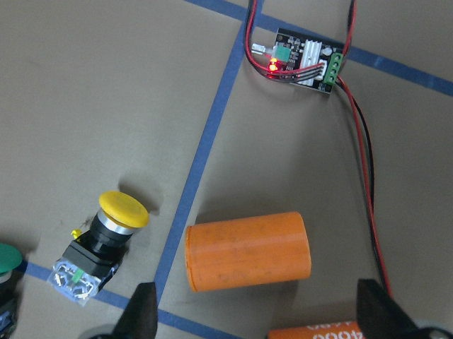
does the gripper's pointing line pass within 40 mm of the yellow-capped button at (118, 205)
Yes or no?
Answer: no
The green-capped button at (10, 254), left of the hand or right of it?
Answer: left
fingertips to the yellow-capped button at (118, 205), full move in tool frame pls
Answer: left 89 mm, up 26 mm and forward 69 mm
